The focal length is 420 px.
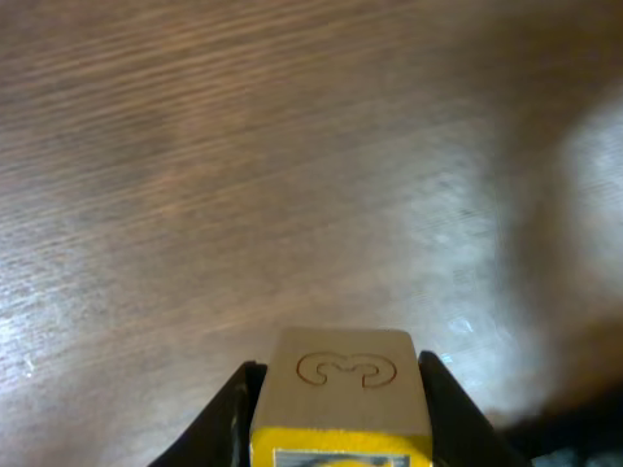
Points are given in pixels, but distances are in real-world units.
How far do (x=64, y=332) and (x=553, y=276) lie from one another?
211mm

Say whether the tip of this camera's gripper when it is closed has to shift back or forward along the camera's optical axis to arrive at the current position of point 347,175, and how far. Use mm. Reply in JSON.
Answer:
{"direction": "forward", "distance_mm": 55}

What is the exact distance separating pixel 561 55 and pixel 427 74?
0.05 meters

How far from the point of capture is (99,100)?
12.7 cm

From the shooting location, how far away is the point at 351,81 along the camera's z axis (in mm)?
134

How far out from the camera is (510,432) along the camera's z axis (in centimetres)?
25.2

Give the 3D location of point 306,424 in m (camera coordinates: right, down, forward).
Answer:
(-0.001, 0.030, 0.066)

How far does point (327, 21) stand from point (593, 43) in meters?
0.09

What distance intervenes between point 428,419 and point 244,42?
0.363ft

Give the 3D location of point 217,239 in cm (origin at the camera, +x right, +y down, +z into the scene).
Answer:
(-3.4, 0.2, 15.6)

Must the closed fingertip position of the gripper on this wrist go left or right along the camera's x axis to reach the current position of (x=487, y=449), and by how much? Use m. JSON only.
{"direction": "right", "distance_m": 0.022}

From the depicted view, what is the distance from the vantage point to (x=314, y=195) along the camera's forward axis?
15.3cm

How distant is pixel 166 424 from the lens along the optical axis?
0.20 m

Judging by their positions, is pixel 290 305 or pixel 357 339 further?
pixel 290 305

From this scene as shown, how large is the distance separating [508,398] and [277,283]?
15.9cm

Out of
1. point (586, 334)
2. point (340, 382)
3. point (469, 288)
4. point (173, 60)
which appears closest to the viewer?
point (340, 382)

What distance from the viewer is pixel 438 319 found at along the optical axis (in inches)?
7.60

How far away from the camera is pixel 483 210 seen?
16.7cm

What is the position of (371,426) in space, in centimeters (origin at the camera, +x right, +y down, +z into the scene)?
(0.9, 3.0, 6.5)

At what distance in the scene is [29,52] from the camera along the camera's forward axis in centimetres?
11.8

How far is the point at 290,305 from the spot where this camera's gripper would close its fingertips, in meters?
0.08

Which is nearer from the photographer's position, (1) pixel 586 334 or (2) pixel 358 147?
(2) pixel 358 147

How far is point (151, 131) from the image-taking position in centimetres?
13.3

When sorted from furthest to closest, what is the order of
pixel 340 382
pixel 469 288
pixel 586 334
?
pixel 586 334
pixel 469 288
pixel 340 382

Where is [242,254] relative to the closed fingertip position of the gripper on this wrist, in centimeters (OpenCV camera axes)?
(-2.9, -2.6, 6.5)

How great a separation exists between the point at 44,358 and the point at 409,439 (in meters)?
0.16

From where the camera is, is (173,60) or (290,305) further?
(290,305)
